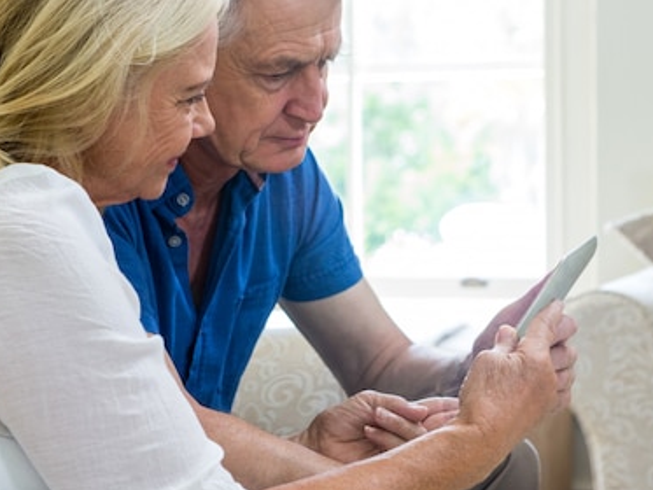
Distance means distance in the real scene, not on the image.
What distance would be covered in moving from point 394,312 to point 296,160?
2.05 metres

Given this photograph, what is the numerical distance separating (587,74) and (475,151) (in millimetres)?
362

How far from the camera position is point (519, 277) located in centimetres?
380

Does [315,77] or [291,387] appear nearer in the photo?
[315,77]

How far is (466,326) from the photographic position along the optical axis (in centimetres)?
240

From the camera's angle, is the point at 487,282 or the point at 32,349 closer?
the point at 32,349

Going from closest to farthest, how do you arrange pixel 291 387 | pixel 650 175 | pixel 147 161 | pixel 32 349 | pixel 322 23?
pixel 32 349, pixel 147 161, pixel 322 23, pixel 291 387, pixel 650 175

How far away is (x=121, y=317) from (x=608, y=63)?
2513 mm

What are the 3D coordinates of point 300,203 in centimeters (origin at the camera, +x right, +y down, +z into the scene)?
(-3, -5, 197)

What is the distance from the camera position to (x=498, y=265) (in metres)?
3.82

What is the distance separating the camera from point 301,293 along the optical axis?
2002mm

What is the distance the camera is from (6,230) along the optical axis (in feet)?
3.74

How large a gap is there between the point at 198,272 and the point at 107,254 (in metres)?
0.63

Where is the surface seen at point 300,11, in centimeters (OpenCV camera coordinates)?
(-3, -26, 171)

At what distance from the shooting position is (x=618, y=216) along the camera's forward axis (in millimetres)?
3504

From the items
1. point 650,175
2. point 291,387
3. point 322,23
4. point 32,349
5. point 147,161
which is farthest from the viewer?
point 650,175

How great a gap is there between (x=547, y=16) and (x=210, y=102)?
211 cm

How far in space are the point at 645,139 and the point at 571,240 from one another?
335mm

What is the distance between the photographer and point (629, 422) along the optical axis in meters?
2.58

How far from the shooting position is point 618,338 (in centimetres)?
258

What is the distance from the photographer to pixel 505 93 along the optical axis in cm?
380

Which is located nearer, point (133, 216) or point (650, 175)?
point (133, 216)

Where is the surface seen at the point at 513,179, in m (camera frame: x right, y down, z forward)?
(0.47, -0.17, 3.81)
